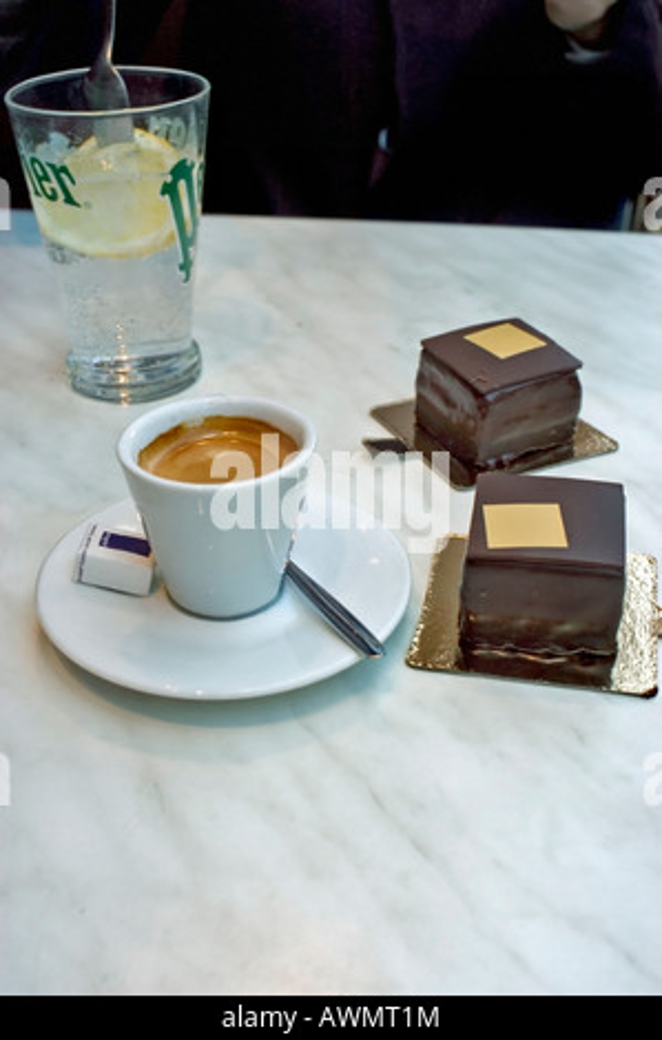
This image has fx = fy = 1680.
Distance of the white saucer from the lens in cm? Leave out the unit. 54.7
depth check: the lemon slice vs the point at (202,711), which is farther lemon slice
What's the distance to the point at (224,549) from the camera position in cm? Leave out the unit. 54.1
